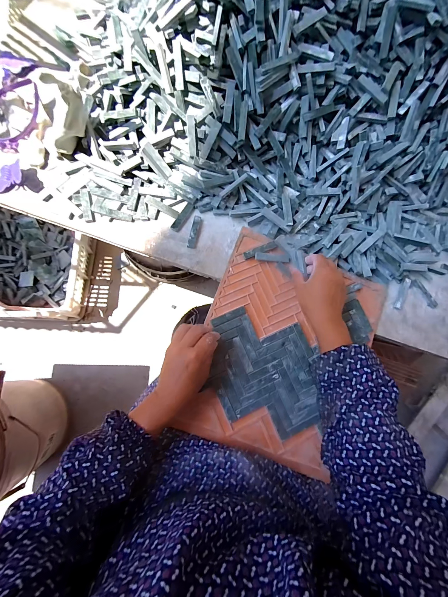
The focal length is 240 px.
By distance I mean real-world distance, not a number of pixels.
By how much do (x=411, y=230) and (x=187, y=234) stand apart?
446mm

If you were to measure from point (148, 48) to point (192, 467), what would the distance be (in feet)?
2.130

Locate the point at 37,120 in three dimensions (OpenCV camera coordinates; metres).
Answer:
(-0.313, -0.299, 0.406)

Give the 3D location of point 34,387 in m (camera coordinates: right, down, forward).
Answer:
(-0.500, 0.235, 0.640)

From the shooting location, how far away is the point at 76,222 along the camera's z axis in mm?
410

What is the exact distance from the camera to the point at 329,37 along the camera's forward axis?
0.406 m

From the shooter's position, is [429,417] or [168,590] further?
[429,417]

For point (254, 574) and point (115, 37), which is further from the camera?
point (115, 37)

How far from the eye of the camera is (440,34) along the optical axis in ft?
1.256

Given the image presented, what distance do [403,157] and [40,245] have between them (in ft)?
3.113

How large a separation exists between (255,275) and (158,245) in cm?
18.1

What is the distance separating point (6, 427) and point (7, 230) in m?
0.568

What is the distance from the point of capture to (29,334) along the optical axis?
2.439 ft

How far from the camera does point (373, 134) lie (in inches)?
17.67

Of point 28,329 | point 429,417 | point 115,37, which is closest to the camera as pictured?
point 115,37

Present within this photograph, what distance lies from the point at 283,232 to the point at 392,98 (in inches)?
11.77

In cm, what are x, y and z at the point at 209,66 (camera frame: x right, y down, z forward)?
(-2.3, -38.1, 39.9)

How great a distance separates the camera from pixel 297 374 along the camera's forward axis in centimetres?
41.9

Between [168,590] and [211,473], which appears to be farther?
[211,473]

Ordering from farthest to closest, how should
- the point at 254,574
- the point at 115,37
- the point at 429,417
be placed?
the point at 429,417
the point at 115,37
the point at 254,574

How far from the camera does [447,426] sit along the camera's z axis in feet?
2.731

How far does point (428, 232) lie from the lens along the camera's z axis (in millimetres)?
481

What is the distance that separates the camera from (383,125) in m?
0.447
